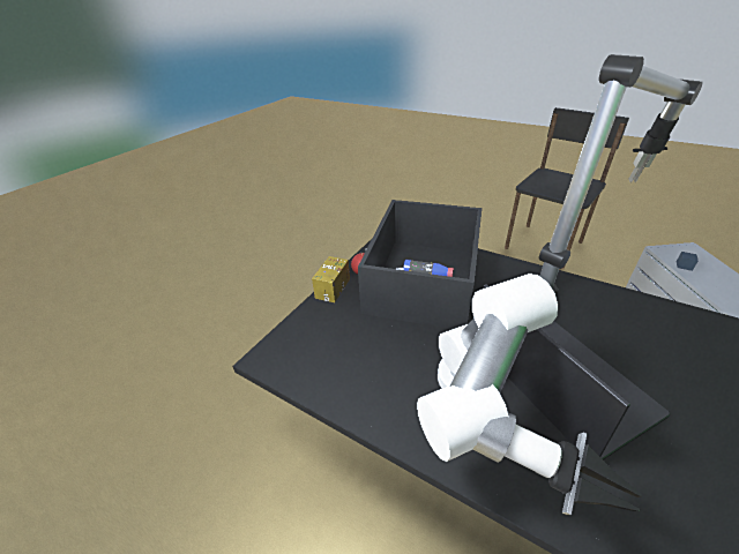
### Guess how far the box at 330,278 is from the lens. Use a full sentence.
Relative to the camera, the box at 330,278 sits at a depth of 1.12 m.

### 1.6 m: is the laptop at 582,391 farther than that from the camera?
nope

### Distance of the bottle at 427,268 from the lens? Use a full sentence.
The depth at the bottle at 427,268 is 1.06 m.

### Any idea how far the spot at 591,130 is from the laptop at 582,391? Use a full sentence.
A string stretched from the spot at 591,130 to the laptop at 582,391 would measure 0.58 m.

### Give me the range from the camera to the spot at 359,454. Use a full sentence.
The photo places the spot at 359,454 at a depth of 1.55 m.

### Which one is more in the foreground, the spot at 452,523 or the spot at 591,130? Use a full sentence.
Of the two, the spot at 452,523 and the spot at 591,130, the one nearest the camera is the spot at 591,130.

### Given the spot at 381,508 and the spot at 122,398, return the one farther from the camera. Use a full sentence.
Of the spot at 381,508 and the spot at 122,398, the more remote from the camera is the spot at 122,398.

